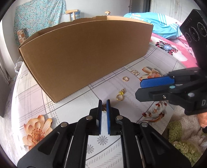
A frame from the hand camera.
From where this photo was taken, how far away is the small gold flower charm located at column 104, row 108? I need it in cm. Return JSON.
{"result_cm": 12.9}
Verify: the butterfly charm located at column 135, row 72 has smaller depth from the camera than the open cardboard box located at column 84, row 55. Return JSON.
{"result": false}
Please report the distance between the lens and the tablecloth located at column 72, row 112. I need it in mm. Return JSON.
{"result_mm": 122}
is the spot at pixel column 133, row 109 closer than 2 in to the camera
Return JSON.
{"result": false}
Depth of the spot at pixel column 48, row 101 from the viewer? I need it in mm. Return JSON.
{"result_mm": 131}
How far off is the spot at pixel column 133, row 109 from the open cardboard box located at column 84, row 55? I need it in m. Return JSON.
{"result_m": 0.115}
